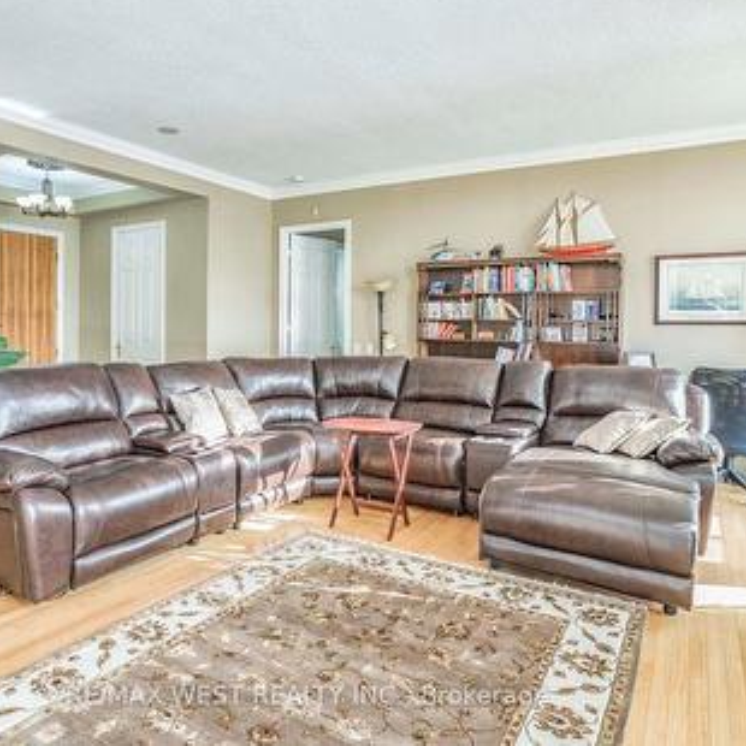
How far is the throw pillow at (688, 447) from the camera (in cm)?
315.6
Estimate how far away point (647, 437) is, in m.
3.378
